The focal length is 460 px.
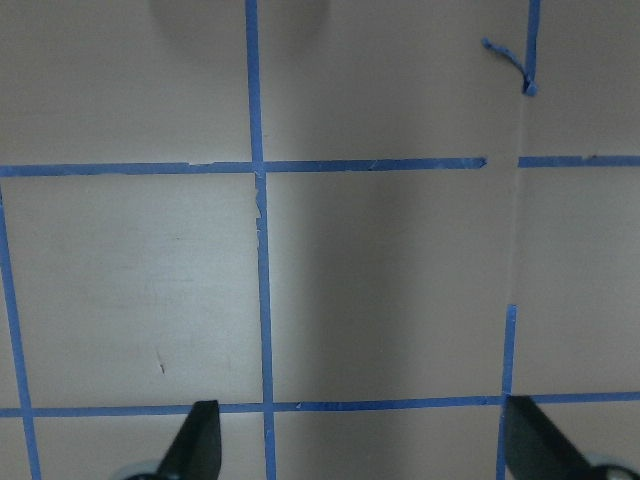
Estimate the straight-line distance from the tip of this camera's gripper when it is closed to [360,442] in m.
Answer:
0.35

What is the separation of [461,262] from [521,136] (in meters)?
0.13

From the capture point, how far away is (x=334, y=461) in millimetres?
482

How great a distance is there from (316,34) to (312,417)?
1.197ft

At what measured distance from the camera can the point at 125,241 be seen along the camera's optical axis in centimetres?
43.2

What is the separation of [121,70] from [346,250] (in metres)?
0.26

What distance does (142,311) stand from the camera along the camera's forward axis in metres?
0.45

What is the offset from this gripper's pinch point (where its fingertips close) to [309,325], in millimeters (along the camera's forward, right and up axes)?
(292, -25, -24)

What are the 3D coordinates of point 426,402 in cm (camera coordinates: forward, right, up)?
(47.1, 10.6, -16.3)

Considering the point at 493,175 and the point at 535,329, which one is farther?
the point at 535,329

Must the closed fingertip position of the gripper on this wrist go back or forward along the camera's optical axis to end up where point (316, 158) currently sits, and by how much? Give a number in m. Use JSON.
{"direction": "forward", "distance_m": 0.261}

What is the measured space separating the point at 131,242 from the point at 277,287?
0.466 feet

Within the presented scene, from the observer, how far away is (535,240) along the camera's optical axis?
441mm

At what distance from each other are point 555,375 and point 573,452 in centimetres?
40.7

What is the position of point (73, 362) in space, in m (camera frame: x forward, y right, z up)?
(0.454, -0.244, -0.118)

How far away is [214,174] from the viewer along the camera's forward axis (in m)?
0.42

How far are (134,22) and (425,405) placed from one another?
0.45m

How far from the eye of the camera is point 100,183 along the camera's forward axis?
42.1 centimetres

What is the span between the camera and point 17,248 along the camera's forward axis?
1.413ft

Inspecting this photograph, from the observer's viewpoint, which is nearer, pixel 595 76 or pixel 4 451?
pixel 595 76

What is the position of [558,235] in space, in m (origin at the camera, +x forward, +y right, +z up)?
(0.440, 0.224, 0.006)

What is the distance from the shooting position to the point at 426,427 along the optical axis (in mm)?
477

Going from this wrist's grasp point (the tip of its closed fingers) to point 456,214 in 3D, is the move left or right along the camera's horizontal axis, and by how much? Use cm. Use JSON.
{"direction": "right", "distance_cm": 11.3}

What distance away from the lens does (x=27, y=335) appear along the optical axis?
44.7 centimetres

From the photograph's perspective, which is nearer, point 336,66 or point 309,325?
point 336,66
